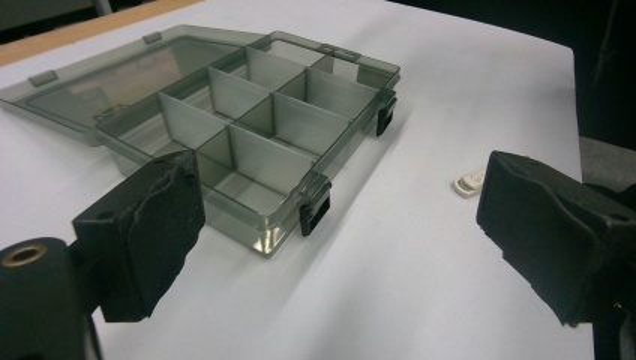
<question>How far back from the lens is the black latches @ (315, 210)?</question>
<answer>185 millimetres</answer>
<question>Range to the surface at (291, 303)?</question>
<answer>170 millimetres</answer>
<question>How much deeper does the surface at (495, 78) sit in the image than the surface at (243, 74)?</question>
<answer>87 millimetres</answer>
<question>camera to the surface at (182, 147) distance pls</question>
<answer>250 millimetres</answer>
